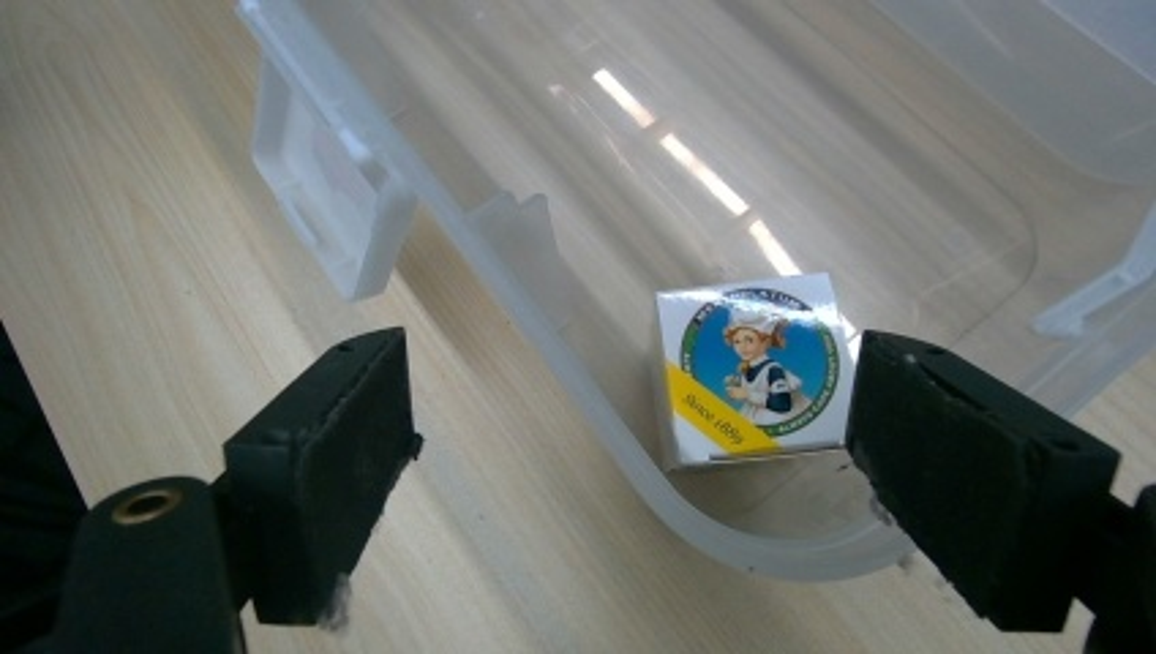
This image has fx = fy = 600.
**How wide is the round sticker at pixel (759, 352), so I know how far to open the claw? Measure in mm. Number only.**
37

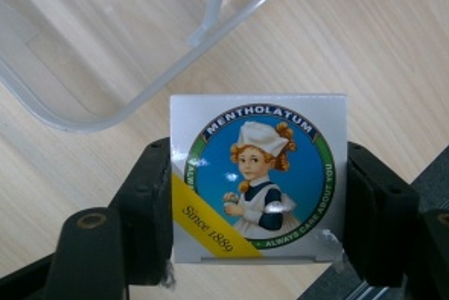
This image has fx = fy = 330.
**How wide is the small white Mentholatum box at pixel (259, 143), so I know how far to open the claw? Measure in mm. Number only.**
45

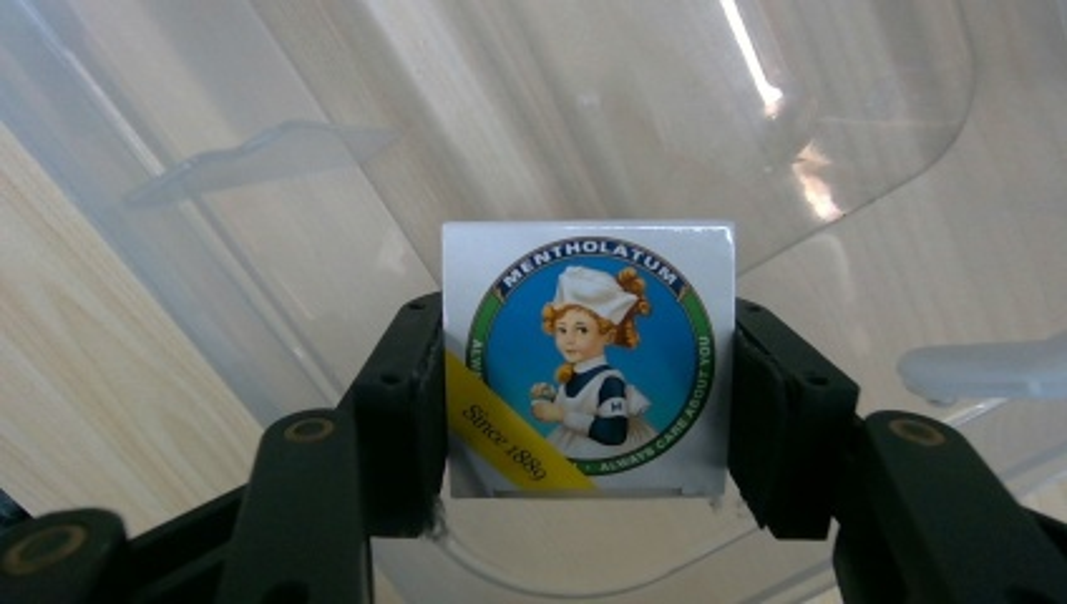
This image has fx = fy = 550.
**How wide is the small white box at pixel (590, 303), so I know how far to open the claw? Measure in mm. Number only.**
44

